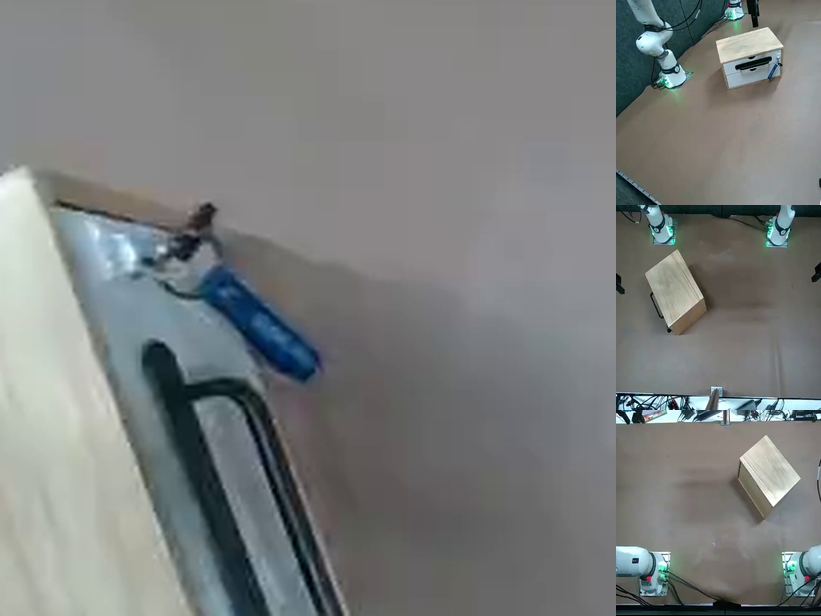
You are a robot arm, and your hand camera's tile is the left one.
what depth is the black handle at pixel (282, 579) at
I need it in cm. That's 48.1 cm.
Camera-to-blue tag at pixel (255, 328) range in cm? Maybe 53.0 cm.
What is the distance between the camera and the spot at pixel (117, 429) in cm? About 40.3 cm.
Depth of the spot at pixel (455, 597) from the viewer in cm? The spot at pixel (455, 597) sits about 58.3 cm away.
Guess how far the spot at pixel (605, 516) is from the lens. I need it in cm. That's 56.7 cm.
